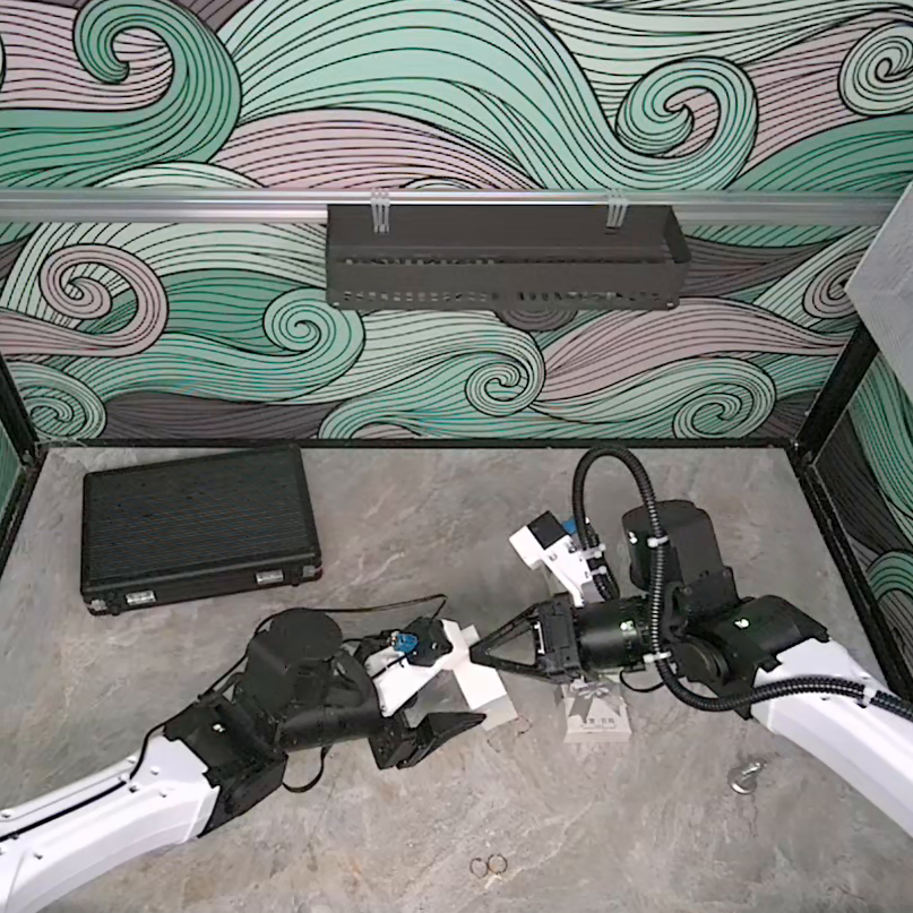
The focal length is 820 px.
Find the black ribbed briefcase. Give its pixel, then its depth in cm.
(177, 530), 104.8 cm
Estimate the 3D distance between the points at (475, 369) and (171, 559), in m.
0.507
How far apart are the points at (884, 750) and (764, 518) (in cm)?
71.7
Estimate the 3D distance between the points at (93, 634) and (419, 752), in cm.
51.6
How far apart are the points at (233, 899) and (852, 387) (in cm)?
105.2
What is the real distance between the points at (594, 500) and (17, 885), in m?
0.905
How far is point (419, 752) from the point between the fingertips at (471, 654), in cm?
9.9
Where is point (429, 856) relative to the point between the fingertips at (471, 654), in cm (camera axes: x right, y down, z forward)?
-3.1, 23.0, 11.5
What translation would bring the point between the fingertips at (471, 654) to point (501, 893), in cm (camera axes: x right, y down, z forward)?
4.1, 25.7, 9.2
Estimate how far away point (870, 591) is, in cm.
112.6
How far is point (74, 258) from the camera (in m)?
1.049
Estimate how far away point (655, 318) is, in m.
1.126
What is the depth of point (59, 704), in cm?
96.7
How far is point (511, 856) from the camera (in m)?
0.852
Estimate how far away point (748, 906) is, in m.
0.819
